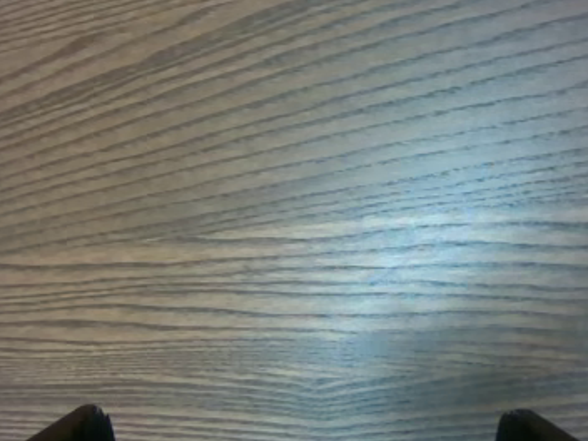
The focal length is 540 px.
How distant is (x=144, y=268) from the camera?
28.4 centimetres

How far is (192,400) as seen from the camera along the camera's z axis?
10.60 inches

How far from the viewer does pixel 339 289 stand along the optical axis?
0.253m

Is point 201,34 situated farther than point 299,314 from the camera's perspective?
Yes

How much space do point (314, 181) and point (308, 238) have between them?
0.090 ft

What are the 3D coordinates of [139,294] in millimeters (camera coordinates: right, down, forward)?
(-81, 39, 283)

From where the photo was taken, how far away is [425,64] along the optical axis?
25.1cm

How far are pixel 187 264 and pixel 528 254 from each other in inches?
6.37

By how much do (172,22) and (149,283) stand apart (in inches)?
5.47

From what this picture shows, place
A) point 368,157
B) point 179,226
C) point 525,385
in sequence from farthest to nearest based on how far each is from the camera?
point 179,226
point 368,157
point 525,385

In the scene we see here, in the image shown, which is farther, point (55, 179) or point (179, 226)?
point (55, 179)

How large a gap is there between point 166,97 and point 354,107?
10.2 centimetres

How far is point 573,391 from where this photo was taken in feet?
0.721

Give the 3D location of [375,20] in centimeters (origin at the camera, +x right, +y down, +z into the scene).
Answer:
(3.9, -9.5, 26.0)

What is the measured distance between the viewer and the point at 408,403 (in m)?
0.239

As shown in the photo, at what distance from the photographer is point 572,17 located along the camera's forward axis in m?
0.234

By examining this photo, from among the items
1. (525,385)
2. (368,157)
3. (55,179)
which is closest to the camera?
(525,385)

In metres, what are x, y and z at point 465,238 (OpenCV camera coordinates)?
(0.076, 0.008, 0.238)

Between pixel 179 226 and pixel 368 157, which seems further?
pixel 179 226

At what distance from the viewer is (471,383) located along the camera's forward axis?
9.12 inches

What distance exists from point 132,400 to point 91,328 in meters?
0.045

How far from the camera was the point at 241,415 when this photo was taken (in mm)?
261

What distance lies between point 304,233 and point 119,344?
0.116 meters
